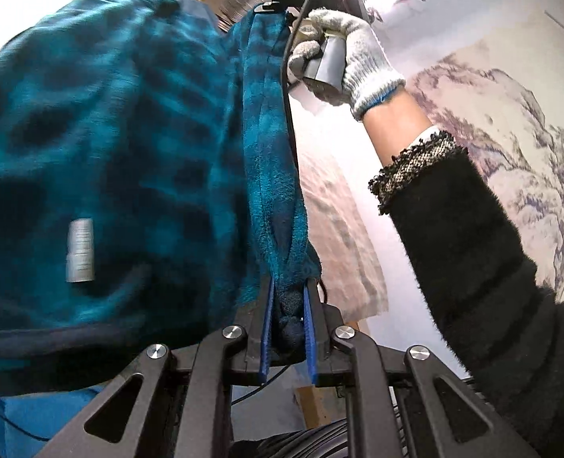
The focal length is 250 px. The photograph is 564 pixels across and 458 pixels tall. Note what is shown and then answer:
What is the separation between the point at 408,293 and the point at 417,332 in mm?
185

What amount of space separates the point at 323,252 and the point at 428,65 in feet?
3.956

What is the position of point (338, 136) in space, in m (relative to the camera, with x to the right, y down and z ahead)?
(0.299, -0.484, 1.187)

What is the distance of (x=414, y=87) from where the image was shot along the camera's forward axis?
0.912 m

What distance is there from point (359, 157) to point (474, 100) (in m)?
0.663

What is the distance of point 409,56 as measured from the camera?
0.928m

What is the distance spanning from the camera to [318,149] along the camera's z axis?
621mm

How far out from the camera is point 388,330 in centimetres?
93.1

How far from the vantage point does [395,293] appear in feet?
3.055

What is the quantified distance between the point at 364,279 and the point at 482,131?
89.4cm

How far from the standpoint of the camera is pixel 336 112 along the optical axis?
1218mm

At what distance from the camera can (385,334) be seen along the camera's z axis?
3.065 ft

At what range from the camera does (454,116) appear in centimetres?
78.4

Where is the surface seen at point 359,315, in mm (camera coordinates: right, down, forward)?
(127, 144, 369)

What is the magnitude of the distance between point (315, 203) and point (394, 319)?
2.570 ft

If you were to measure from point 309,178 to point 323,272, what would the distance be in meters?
0.205

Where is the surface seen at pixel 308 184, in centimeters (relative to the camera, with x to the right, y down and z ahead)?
(5.0, -8.4, 45.0)

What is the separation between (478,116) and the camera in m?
0.706
